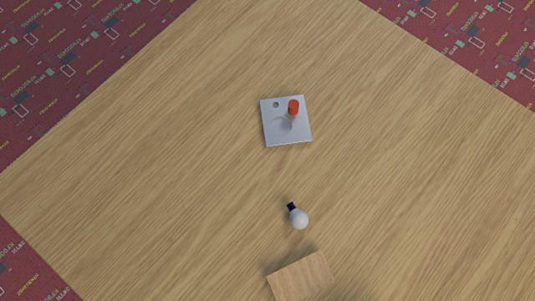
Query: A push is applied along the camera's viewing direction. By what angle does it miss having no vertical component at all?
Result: 68°.
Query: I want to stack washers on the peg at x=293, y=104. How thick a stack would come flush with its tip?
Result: 26 mm.
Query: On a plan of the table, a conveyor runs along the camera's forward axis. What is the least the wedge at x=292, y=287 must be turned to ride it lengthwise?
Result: 65°.
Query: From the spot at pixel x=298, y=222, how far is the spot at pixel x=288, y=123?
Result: 194 mm.
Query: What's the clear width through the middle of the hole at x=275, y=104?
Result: 13 mm.
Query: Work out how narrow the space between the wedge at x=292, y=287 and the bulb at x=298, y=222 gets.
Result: 44 mm.
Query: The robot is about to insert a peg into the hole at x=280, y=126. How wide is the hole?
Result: 42 mm.
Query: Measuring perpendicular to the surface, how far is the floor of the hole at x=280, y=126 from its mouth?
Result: 4 mm.
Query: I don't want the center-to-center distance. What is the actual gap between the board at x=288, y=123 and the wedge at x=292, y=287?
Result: 196 mm.
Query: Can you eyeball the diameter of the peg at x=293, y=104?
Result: 20 mm.
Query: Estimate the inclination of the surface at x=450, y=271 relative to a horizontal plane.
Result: 0°.
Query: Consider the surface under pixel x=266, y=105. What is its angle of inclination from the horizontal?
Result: 0°.
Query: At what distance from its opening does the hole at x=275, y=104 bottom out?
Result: 8 mm.
